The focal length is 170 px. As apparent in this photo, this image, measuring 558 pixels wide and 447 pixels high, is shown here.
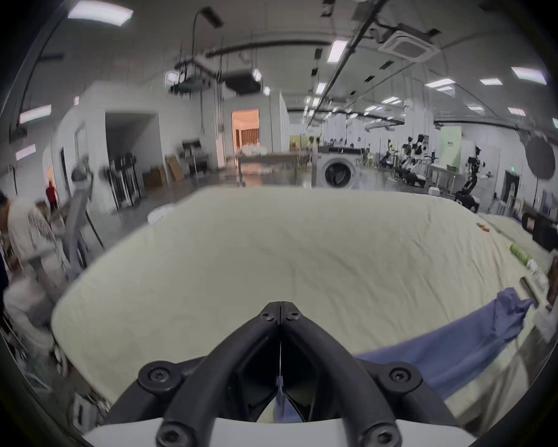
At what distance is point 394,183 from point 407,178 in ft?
1.396

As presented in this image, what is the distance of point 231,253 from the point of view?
42.1 centimetres

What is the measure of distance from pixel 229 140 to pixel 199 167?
6.209 ft

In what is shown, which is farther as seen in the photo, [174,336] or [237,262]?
[237,262]

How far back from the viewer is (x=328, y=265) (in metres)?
0.380

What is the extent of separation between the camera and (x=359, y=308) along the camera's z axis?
10.53 inches

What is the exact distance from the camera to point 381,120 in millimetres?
6388

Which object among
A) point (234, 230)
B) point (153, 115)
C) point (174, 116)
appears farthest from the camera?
point (174, 116)

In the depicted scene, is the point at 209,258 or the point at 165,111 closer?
the point at 209,258

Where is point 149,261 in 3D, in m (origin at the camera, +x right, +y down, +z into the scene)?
(-0.335, 0.097, 0.365)

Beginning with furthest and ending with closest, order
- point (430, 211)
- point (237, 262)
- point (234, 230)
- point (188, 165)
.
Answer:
point (188, 165) > point (430, 211) > point (234, 230) > point (237, 262)

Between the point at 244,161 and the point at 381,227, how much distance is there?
1898 millimetres

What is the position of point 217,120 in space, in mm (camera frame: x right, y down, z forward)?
(-2311, -3916, 5623)

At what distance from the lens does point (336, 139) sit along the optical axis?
7062 mm

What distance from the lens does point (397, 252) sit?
412 mm

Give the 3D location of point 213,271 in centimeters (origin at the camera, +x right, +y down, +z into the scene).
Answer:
(-14.3, 10.6, 35.5)

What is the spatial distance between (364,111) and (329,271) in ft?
30.204

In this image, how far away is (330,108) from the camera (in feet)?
22.533

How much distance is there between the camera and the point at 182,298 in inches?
10.92

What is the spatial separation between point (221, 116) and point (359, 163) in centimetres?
613.3

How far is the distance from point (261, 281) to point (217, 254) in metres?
0.150

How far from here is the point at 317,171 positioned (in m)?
2.092

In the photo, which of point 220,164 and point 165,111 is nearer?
point 165,111
